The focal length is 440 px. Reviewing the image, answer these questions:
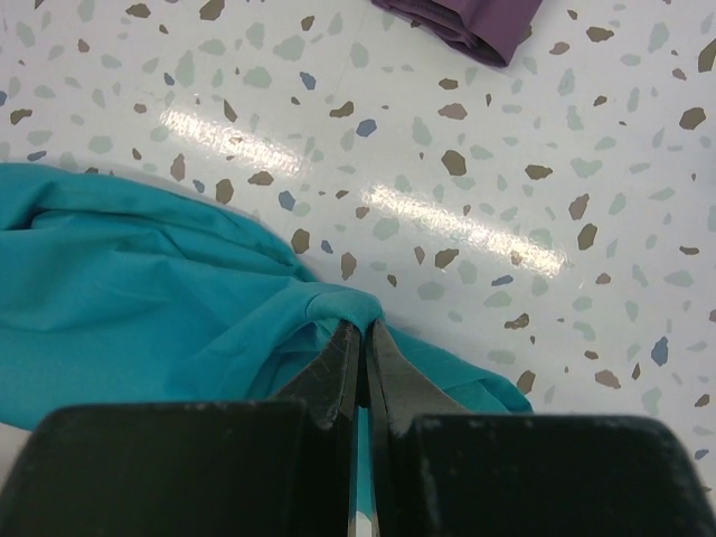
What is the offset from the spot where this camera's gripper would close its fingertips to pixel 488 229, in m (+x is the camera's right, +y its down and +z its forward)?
(0.092, -0.052, 0.180)

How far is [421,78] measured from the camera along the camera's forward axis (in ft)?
1.067

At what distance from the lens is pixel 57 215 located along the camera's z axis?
32.4 centimetres

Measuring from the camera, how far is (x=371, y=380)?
91 millimetres

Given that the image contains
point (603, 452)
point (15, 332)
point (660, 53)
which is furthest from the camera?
point (15, 332)

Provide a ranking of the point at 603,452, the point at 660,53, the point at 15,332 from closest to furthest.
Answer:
the point at 603,452, the point at 660,53, the point at 15,332

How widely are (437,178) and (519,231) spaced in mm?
72

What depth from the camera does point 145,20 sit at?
334 mm

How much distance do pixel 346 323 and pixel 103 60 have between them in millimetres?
336

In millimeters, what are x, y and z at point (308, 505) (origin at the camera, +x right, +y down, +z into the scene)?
(-6, 25, 47)

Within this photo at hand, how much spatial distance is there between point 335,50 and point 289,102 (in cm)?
5.1

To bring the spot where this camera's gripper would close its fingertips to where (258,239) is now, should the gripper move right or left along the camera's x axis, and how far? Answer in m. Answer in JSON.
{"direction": "left", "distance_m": 0.080}

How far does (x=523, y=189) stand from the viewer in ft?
1.069

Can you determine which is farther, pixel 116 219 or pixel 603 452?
pixel 116 219

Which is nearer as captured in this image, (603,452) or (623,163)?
(603,452)

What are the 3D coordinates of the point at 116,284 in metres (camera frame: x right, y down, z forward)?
(-0.189, 0.007, 0.330)

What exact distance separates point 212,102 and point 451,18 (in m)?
0.185

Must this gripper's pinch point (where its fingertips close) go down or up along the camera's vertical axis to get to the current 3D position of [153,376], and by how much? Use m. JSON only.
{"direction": "down", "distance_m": 0.062}

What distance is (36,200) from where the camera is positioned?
1.031ft

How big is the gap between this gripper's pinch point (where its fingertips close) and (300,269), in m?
0.190

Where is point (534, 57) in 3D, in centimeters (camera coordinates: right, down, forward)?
(12.3, -16.0, 31.9)

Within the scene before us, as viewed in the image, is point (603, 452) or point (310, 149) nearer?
point (603, 452)

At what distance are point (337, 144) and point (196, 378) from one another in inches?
8.17

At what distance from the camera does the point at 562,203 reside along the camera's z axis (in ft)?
1.066

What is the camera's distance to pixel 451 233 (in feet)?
1.086

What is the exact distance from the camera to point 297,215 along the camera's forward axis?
0.337 metres

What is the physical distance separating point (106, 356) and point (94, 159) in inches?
6.14
